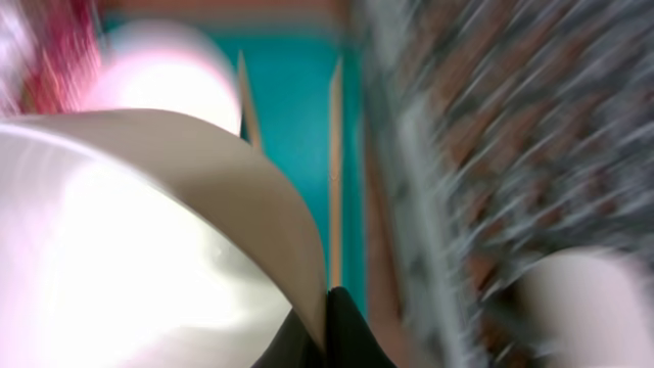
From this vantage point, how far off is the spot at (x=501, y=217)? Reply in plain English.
From where the picture was taken, the spot at (x=501, y=217) is about 0.29 meters away.
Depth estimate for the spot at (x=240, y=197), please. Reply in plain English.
The spot at (x=240, y=197) lies at roughly 0.08 meters from the camera.
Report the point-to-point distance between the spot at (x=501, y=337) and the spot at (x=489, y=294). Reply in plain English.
A string stretched from the spot at (x=501, y=337) to the spot at (x=489, y=294) would measure 0.04 meters.
